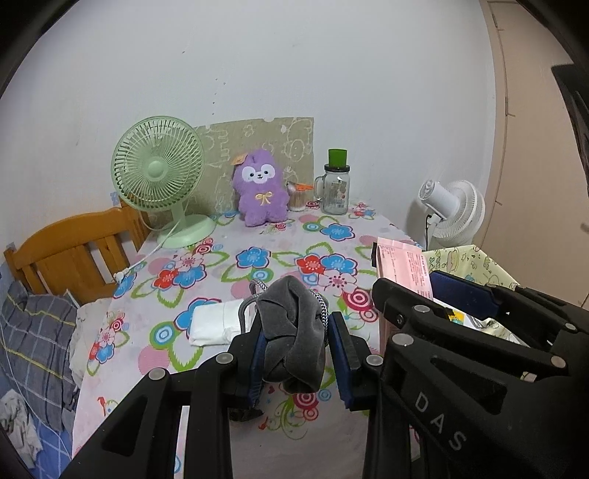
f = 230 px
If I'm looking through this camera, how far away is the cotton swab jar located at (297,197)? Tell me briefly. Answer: Roughly 651 mm from the viewpoint.
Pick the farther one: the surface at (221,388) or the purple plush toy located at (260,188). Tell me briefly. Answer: That would be the purple plush toy located at (260,188).
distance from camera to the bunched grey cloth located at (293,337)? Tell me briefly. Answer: It's about 96 mm away.
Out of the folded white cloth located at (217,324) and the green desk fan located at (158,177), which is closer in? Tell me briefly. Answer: The folded white cloth is in front.
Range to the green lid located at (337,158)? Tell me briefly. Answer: Depth: 569 mm.
